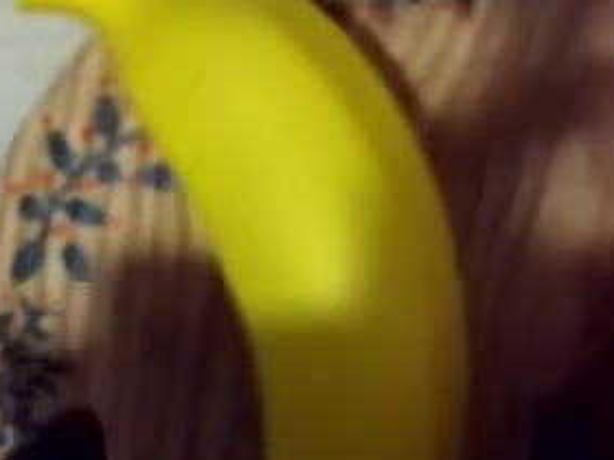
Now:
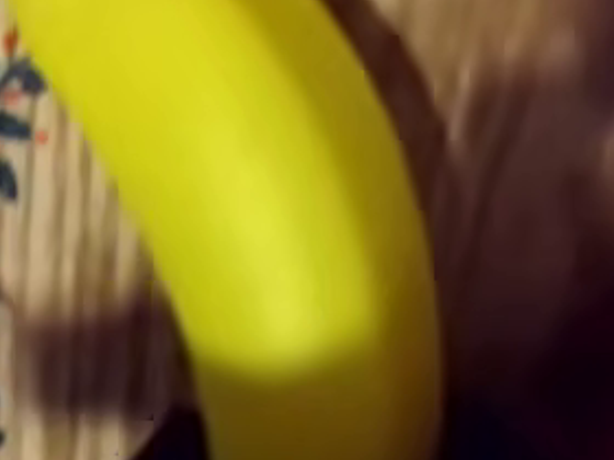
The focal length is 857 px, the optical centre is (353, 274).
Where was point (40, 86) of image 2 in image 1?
[116, 177]
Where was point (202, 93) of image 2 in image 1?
[318, 182]
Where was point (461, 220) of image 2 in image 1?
[494, 290]
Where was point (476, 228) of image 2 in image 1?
[506, 297]
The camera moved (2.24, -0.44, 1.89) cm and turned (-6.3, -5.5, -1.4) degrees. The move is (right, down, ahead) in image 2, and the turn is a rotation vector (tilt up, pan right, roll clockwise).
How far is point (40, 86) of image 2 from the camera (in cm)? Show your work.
In image 1: (116, 177)
Lens distortion: too large to triangulate
Depth ≈ 12.7 cm
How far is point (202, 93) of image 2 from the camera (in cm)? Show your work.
In image 1: (318, 182)
Lens distortion: too large to triangulate
Depth ≈ 8.9 cm
